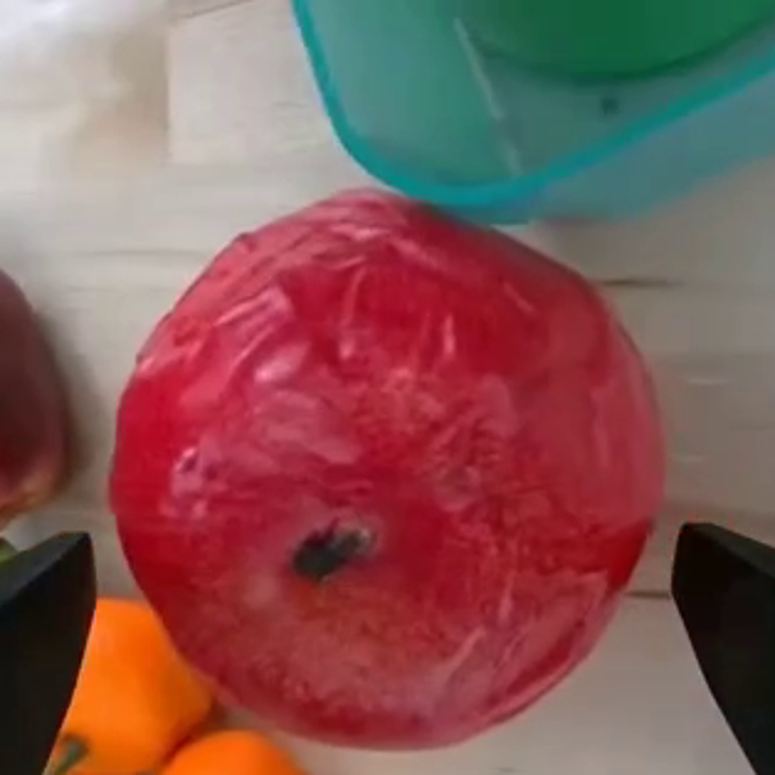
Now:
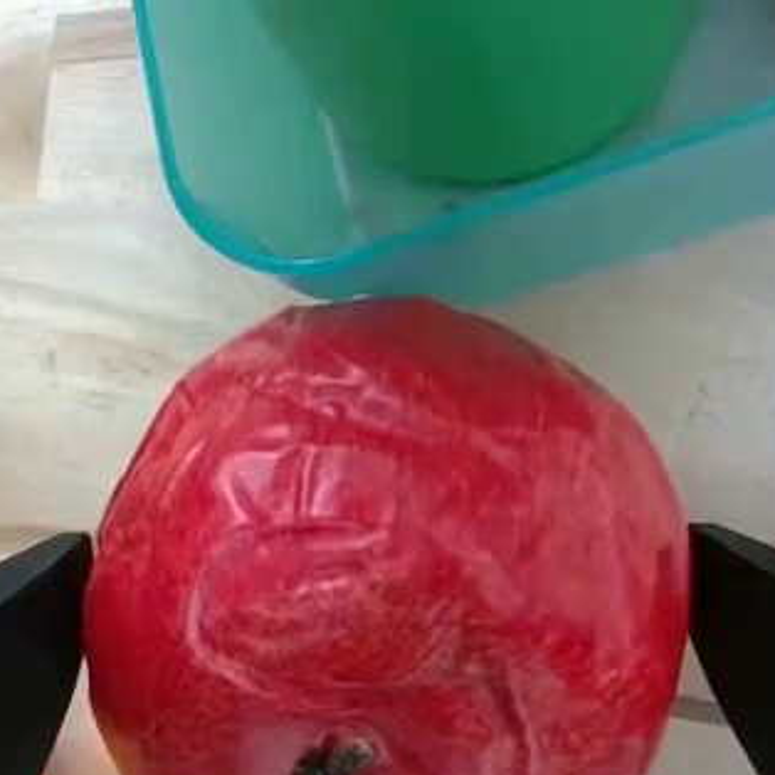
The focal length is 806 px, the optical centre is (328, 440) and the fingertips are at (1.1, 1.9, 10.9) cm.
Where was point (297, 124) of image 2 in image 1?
[440, 37]
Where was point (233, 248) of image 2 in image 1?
[404, 181]
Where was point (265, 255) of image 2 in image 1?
[439, 184]
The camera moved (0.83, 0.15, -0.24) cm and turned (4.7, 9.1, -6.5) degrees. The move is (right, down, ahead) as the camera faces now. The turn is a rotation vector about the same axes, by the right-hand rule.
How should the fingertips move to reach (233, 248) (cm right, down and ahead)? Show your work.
Same point in image 1: (404, 181)
Lens distortion: small
Corrected for the turn = (404, 181) rotated by (-4.7, -9.1, 6.5) degrees = (300, 256)
Shift in x = 300 - 233 = 67 px
Pixels from centre = 300 - 328 = -28 px
Depth = (focal length × move right - pixels from centre × move ahead) / shift = (806 × 0.83 - (-28) × (-0.24)) / 67 = (668.98 - 6.72) / 67 = 662.26 / 67 = 9.9 cm
Right of the camera = (x - centre x) × depth / focal length = (233 - 328) × 9.9 / 806 = -1.2 cm
Down from the camera = (y - centre y) × depth / focal length = (248 - 440) × 9.9 / 806 = -2.4 cm
Offset = (right, down, depth) - fingertips = (-1.2, -2.4, 9.9) - (1.1, 1.9, 10.9) = (-2.3, -4.3, -1.0) cm
Between the fingers? no
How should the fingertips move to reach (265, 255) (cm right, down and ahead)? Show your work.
Same point in image 1: (439, 184)
Lens distortion: small
Corrected for the turn = (439, 184) rotated by (-4.7, -9.1, 6.5) degrees = (333, 264)
Shift in x = 333 - 265 = 68 px
Pixels from centre = 333 - 328 = 5 px
Depth = (focal length × move right - pixels from centre × move ahead) / shift = (806 × 0.83 - 5 × (-0.24)) / 68 = (668.98 - (-1.2)) / 68 = 670.18 / 68 = 9.9 cm
Right of the camera = (x - centre x) × depth / focal length = (265 - 328) × 9.9 / 806 = -0.8 cm
Down from the camera = (y - centre y) × depth / focal length = (255 - 440) × 9.9 / 806 = -2.3 cm
Offset = (right, down, depth) - fingertips = (-0.8, -2.3, 9.9) - (1.1, 1.9, 10.9) = (-1.9, -4.2, -1.0) cm
Between the fingers? no
